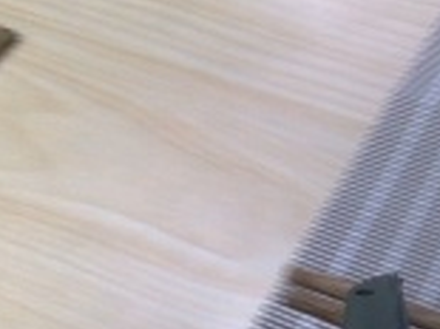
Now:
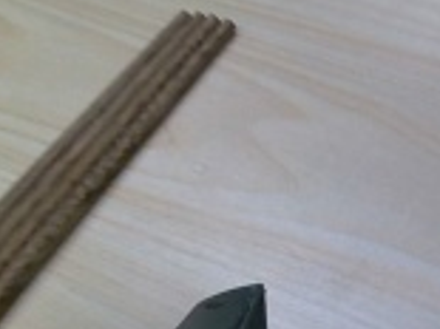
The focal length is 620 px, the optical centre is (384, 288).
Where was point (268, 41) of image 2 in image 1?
[44, 47]
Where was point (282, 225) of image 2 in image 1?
[32, 196]
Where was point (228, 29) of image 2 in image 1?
[10, 36]
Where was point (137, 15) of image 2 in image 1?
out of view
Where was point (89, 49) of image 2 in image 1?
out of view
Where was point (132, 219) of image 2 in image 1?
out of view
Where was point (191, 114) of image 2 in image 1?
out of view
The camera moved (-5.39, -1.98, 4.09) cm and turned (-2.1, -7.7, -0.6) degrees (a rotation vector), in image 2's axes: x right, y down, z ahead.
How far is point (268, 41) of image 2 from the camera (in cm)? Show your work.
In image 1: (44, 47)
Lens distortion: small
Without the rotation = (44, 47) rotated by (2.1, 7.7, 0.6) degrees = (144, 33)
Parallax in x = 144 - 268 = -124 px
Pixels from centre = 144 - 384 = -240 px
Depth = (focal length * move right - pixels from centre * move ahead) / parallax = (620 * (-5.39) - (-240) * 4.09) / (-124) = (-3341.8 - (-981.6)) / (-124) = -2360.2 / (-124) = 19.0 cm
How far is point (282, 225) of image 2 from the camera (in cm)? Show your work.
In image 1: (32, 196)
Lens distortion: small
Without the rotation = (32, 196) rotated by (2.1, 7.7, 0.6) degrees = (134, 176)
Parallax in x = 134 - 282 = -148 px
Pixels from centre = 134 - 384 = -250 px
Depth = (focal length * move right - pixels from centre * move ahead) / parallax = (620 * (-5.39) - (-250) * 4.09) / (-148) = (-3341.8 - (-1022.5)) / (-148) = -2319.3 / (-148) = 15.7 cm
